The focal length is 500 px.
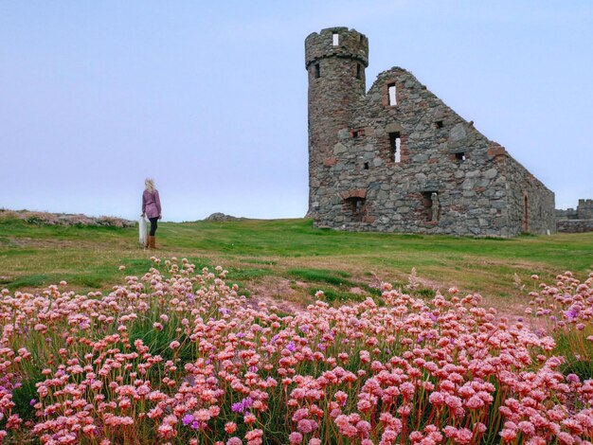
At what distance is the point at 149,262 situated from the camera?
12562 millimetres

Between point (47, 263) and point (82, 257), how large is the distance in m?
1.11

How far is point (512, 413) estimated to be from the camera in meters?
2.84

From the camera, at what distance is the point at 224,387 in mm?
3793

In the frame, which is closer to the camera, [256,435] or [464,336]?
[256,435]

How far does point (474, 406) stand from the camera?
273 cm

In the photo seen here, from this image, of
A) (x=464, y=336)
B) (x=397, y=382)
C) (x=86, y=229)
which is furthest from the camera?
(x=86, y=229)

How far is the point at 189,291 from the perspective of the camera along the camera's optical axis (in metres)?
6.95

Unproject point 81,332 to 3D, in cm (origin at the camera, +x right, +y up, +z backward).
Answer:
(-221, -114, -516)

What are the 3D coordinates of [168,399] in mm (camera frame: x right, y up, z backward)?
(-842, -1159, -3289)

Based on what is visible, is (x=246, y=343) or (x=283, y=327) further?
(x=283, y=327)

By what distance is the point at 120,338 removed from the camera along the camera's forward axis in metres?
4.73

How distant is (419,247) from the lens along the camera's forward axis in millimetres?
22875

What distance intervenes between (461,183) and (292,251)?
1134cm

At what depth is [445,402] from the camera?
2.97 metres

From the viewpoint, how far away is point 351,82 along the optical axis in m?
34.6

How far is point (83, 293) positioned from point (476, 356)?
7.06 meters

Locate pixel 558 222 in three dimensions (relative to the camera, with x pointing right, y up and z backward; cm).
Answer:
(2583, 5, -4947)

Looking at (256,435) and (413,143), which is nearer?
(256,435)

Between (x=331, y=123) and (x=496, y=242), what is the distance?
14648 mm

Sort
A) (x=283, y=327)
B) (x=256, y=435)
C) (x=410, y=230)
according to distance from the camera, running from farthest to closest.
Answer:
(x=410, y=230)
(x=283, y=327)
(x=256, y=435)

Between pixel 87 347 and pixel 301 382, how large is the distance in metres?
2.66

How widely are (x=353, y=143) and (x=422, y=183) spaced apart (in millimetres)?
4995
